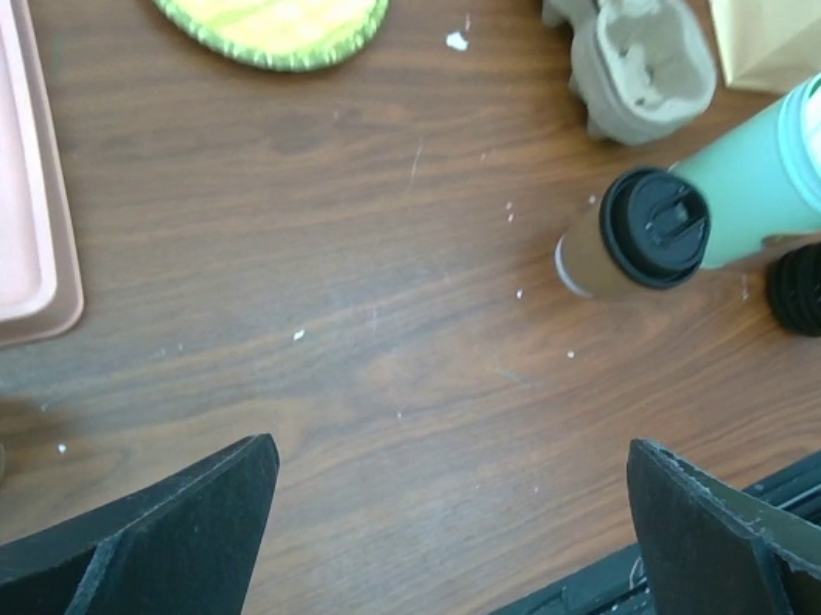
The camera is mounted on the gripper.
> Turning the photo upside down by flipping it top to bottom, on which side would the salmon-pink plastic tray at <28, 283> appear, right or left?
Left
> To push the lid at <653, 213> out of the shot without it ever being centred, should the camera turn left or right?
Left
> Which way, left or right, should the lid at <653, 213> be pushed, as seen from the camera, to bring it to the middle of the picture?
Left
